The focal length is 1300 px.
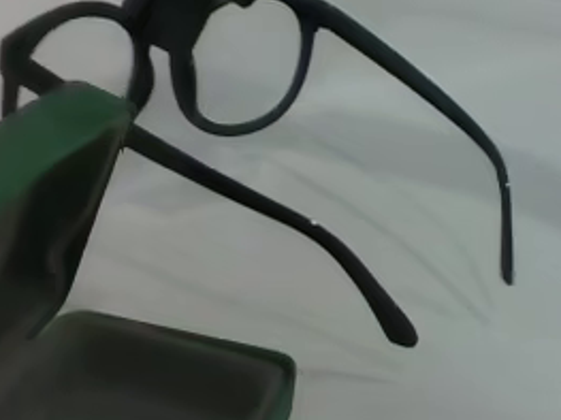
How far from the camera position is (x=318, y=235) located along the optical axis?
0.442m

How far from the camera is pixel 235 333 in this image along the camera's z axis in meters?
0.375

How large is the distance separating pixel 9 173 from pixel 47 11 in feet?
1.145

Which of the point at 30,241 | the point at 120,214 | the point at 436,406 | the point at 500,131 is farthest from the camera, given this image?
the point at 500,131

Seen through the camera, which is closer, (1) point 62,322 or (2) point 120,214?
(1) point 62,322

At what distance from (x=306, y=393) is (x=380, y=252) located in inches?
3.97

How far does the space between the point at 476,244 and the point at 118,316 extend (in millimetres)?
150

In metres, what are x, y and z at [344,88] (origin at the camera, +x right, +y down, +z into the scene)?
(0.030, -0.056, 0.604)

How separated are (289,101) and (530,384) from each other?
23.7cm

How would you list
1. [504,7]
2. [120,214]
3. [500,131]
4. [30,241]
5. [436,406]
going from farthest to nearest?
[504,7] > [500,131] > [120,214] > [436,406] > [30,241]

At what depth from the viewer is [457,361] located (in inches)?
14.67

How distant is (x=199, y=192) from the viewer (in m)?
0.469

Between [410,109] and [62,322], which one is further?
[410,109]

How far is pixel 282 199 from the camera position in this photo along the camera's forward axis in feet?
1.545

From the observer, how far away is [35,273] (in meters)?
0.315

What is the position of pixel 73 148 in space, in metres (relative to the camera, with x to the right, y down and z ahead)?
(-0.044, -0.013, 0.284)

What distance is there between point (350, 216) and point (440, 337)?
0.290ft

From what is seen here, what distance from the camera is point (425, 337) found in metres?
0.385

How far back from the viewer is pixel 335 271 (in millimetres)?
421

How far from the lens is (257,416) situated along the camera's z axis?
321mm

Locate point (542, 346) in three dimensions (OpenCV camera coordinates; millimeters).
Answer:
(79, 41, 386)

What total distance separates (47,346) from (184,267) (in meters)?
0.079

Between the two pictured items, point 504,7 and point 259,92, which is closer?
point 259,92
